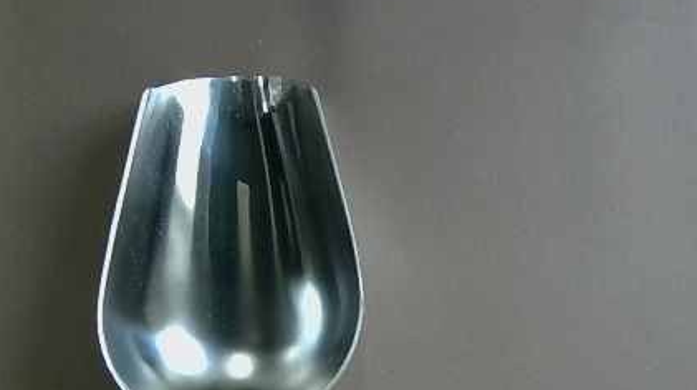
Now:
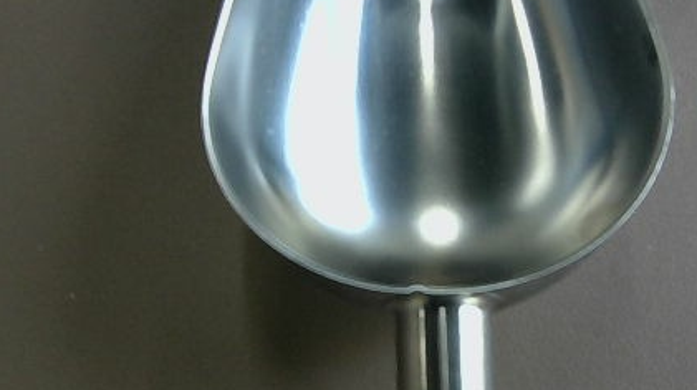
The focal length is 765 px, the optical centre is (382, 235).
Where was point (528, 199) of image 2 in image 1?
[288, 367]
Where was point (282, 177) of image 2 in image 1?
[143, 360]
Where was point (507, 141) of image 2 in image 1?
[279, 329]
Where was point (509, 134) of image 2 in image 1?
[281, 324]
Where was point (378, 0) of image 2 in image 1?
[206, 231]
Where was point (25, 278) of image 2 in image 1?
out of view
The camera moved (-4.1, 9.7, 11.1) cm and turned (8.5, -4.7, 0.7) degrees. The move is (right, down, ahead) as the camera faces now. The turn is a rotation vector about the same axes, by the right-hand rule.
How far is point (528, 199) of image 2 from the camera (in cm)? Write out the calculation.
Match in image 1: (288, 367)
Lens distortion: small
Corrected for the turn = (288, 367) rotated by (-8.5, 4.7, -0.7) degrees = (351, 487)
Parallax in y = 487 - 199 = 288 px
Pixels from centre = 487 - 235 = 252 px
Depth = (focal length * move down - pixels from centre * move ahead) / parallax = (765 * 9.7 - 252 * 11.1) / 288 = (7420.5 - 2797.2) / 288 = 4623.3 / 288 = 16.1 cm
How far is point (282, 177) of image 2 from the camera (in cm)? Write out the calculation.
Match in image 1: (143, 360)
Lens distortion: small
Corrected for the turn = (143, 360) rotated by (-8.5, 4.7, -0.7) degrees = (205, 479)
Parallax in y = 479 - 177 = 302 px
Pixels from centre = 479 - 235 = 244 px
Depth = (focal length * move down - pixels from centre * move ahead) / parallax = (765 * 9.7 - 244 * 11.1) / 302 = (7420.5 - 2708.4) / 302 = 4712.1 / 302 = 15.6 cm
